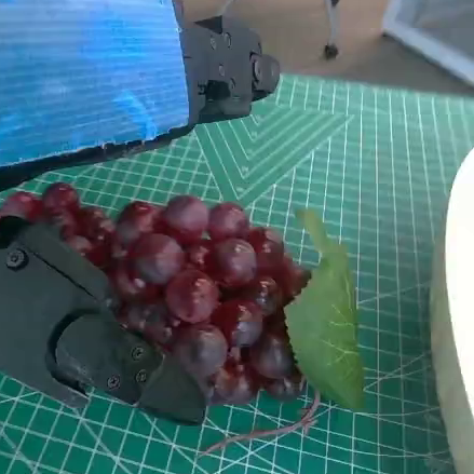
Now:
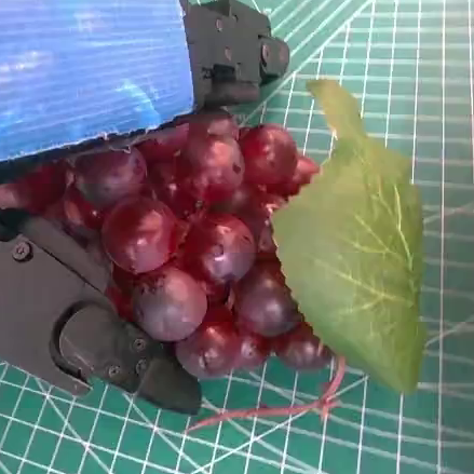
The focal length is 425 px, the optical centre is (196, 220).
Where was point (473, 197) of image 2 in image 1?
[397, 287]
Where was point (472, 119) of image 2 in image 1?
[395, 234]
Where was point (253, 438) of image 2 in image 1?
[250, 452]
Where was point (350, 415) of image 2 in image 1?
[319, 435]
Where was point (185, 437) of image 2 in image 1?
[197, 452]
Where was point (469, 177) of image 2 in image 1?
[392, 272]
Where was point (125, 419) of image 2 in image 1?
[149, 438]
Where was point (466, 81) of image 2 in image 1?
[391, 207]
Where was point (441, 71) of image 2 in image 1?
[374, 197]
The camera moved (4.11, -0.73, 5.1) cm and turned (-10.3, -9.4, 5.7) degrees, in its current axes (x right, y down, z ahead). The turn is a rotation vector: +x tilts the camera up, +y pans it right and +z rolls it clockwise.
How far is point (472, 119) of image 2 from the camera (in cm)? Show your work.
In image 1: (395, 234)
Lens distortion: small
Without the rotation = (395, 234) rotated by (10.3, 9.4, -5.7) degrees = (488, 129)
Disparity in x = 488 - 472 = 16 px
Pixels from centre = 488 - 196 = 292 px
Depth = (focal length * move right - pixels from centre * move ahead) / disparity = (425 * 4.11 - 292 * 5.1) / 16 = (1746.75 - 1489.2) / 16 = 257.55 / 16 = 16.1 cm
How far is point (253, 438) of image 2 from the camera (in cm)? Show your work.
In image 1: (250, 452)
Lens distortion: small
Without the rotation = (250, 452) rotated by (10.3, 9.4, -5.7) degrees = (335, 358)
Disparity in x = 335 - 253 = 82 px
Pixels from centre = 335 - 196 = 139 px
Depth = (focal length * move right - pixels from centre * move ahead) / disparity = (425 * 4.11 - 139 * 5.1) / 82 = (1746.75 - 708.9) / 82 = 1037.85 / 82 = 12.7 cm
